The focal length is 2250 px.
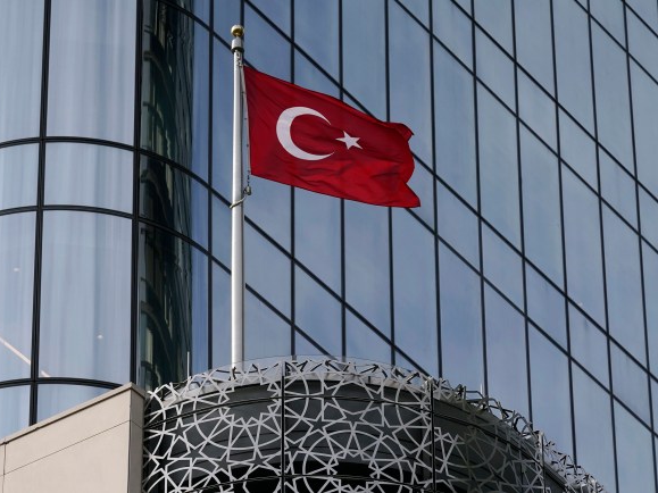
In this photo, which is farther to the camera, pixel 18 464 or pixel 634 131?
pixel 634 131

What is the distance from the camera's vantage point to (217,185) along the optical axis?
41.5 metres

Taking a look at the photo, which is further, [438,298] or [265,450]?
[438,298]

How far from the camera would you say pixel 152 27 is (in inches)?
1638

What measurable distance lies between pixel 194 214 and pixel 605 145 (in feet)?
63.7

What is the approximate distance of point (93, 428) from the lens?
3252 centimetres

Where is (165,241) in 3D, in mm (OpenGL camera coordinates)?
(-2889, 90, -39707)

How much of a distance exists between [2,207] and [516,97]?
17853 mm

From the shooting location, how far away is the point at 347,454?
3185 cm

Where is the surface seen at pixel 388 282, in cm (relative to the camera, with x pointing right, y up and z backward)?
(120, -73, -4569)

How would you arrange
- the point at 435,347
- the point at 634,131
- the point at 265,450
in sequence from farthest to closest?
the point at 634,131
the point at 435,347
the point at 265,450

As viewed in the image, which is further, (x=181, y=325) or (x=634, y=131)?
(x=634, y=131)

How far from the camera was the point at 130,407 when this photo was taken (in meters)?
32.3

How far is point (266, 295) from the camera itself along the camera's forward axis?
41.8 metres

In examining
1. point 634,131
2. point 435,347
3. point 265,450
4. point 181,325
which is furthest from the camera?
point 634,131

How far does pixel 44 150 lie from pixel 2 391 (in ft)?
15.4

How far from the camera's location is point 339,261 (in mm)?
44439

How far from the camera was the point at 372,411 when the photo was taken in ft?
107

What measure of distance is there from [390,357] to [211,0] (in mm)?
7911

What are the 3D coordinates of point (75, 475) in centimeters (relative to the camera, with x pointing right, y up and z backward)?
(-365, -330, -3239)

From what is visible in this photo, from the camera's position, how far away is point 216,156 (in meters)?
41.8

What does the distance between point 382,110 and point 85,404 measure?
55.2 ft

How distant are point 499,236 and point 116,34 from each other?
1268cm
